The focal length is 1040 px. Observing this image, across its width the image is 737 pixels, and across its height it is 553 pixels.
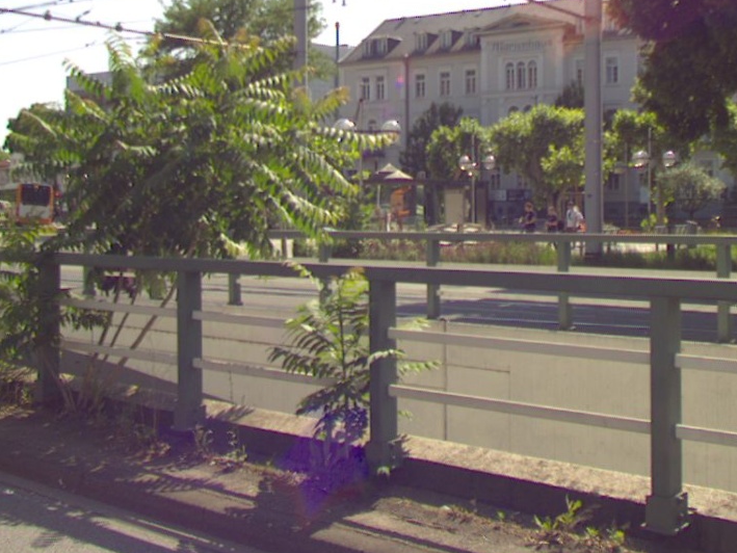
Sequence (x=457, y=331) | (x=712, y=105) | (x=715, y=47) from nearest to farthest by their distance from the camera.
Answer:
(x=457, y=331) < (x=715, y=47) < (x=712, y=105)

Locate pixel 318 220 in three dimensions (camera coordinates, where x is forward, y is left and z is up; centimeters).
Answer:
(734, 36, 39)

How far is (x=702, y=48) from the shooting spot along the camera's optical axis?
73.2 feet

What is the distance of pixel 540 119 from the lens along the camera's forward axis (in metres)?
56.1

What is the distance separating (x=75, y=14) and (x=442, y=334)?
14.5 m

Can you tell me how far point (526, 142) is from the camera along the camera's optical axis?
56516 mm

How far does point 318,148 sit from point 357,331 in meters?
4.21

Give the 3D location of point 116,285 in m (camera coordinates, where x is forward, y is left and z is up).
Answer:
(7.43, 1.82, -0.06)

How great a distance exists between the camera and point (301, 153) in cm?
670

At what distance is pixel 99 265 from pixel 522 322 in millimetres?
4076

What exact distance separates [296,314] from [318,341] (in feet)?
1.39

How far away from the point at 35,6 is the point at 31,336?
8.84m

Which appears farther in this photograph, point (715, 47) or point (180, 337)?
point (715, 47)

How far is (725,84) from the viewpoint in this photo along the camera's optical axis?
22805 millimetres

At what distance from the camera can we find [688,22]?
74.8 feet

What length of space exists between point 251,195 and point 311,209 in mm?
485

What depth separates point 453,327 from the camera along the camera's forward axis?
33.6 feet

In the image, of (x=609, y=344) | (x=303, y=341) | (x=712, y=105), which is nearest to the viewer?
(x=609, y=344)

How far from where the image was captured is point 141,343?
13393 mm

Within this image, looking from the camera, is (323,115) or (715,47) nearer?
(323,115)

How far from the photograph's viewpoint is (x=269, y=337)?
1195 cm

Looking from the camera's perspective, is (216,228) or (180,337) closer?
(216,228)

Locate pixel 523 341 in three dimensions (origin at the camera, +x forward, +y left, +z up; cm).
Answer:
(974, -142, -57)
